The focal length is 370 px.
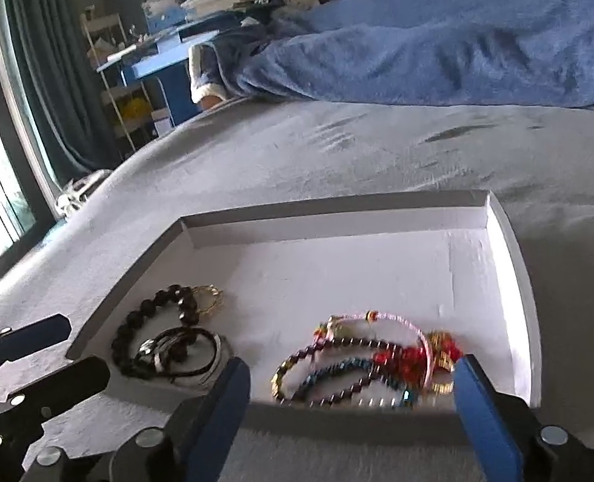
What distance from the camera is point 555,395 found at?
14.4 centimetres

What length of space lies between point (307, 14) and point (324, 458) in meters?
1.32

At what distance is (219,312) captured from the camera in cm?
27.7

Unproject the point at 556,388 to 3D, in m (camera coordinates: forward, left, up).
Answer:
(0.146, -0.132, -0.075)

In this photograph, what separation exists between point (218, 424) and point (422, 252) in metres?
0.22

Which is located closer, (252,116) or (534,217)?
(534,217)

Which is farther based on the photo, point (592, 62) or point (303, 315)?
point (592, 62)

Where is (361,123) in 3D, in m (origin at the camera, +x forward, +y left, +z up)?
(0.640, -0.111, 0.213)

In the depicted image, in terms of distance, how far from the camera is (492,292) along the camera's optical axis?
0.22 meters

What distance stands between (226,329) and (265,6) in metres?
1.51

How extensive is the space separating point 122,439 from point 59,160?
1.99m

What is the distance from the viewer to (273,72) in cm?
92.0

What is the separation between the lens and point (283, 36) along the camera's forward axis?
107.4 cm

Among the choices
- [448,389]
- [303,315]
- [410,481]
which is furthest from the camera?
[303,315]

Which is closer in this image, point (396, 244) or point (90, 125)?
point (396, 244)

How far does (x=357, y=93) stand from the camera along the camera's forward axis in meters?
0.84

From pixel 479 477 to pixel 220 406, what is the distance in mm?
122

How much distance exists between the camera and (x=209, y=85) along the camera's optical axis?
3.176 feet

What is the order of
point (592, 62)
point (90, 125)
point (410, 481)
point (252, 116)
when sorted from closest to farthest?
1. point (410, 481)
2. point (592, 62)
3. point (252, 116)
4. point (90, 125)

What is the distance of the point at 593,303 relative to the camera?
18.2cm

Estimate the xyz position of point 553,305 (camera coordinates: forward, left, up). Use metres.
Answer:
(0.194, -0.161, -0.039)

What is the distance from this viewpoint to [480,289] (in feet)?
0.73

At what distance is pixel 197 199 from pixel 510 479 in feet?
1.62
